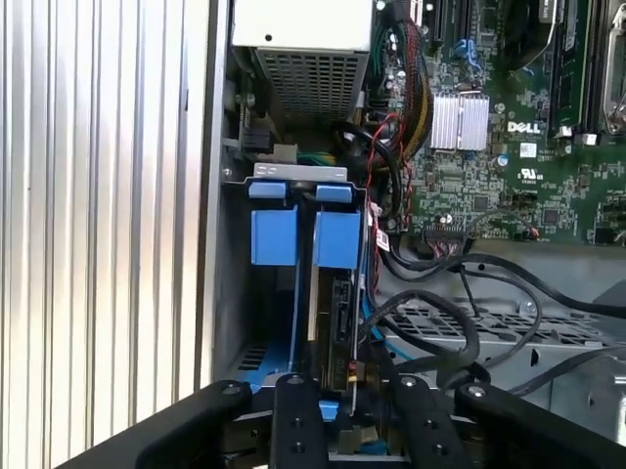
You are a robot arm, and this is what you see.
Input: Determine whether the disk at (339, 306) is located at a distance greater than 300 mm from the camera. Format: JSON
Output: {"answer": false}
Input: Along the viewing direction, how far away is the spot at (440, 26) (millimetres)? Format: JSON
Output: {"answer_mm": 310}
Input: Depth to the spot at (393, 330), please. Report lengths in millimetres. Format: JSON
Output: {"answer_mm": 235}
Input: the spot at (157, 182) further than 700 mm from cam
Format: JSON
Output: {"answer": false}
